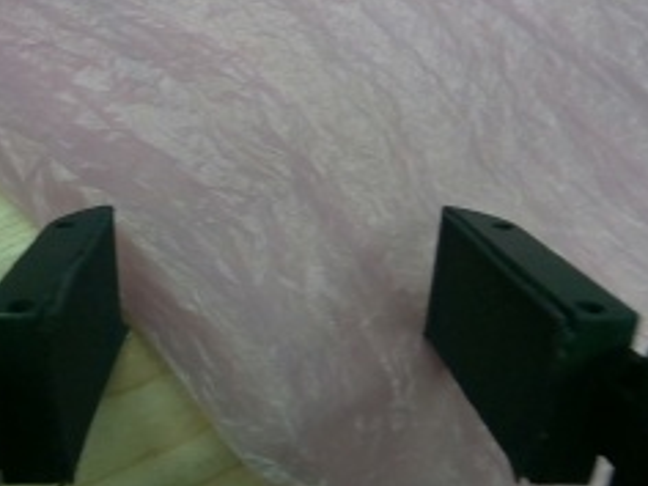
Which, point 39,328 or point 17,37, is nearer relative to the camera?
point 39,328

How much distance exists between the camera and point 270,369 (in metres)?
0.10

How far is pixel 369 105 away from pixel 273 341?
5.6 centimetres

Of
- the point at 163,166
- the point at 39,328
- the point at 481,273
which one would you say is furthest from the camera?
the point at 163,166

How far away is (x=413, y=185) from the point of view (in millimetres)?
126

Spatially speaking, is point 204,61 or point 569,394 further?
point 204,61

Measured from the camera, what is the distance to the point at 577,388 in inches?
2.89

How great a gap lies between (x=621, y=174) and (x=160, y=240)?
97 millimetres

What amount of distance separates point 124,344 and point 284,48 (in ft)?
0.24

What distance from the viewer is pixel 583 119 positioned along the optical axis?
0.14 metres

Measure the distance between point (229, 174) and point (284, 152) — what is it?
1.3 cm

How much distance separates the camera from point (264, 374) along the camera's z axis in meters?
0.10

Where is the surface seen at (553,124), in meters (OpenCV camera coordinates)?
(0.048, -0.025, 0.137)

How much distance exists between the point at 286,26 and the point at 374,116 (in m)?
0.03

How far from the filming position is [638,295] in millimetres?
127

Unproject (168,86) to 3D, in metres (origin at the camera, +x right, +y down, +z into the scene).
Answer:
(-0.033, -0.034, 0.125)

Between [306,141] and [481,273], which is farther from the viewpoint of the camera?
[306,141]

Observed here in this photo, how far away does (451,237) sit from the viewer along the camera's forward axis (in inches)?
3.68

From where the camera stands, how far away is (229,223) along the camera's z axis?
0.386 feet

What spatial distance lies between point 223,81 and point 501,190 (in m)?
0.06

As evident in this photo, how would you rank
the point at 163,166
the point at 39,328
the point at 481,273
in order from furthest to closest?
the point at 163,166, the point at 481,273, the point at 39,328

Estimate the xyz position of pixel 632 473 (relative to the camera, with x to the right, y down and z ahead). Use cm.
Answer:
(3.3, 2.5, 7.0)

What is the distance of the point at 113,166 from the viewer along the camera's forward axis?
0.12 meters
